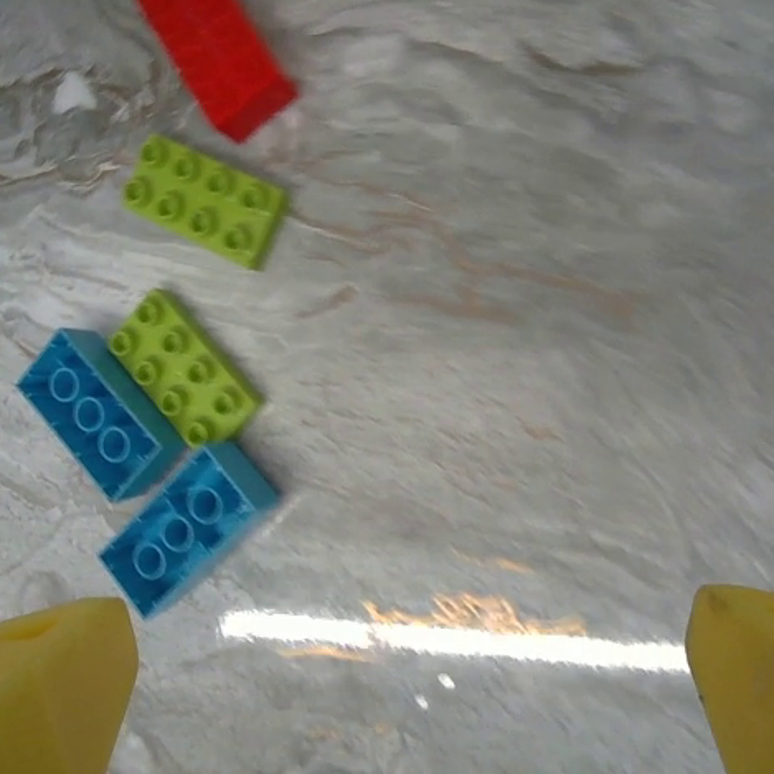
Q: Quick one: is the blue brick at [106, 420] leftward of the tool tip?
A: Yes.
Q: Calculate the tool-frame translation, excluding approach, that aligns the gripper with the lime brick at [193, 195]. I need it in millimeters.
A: left by 80, then up by 31
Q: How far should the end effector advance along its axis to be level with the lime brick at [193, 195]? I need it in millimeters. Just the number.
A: 182
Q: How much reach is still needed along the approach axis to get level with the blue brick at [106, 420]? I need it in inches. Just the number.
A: 5.6
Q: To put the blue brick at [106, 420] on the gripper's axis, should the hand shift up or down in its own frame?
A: down
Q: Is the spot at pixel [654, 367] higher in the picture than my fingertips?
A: Yes.
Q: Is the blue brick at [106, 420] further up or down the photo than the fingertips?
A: Up.
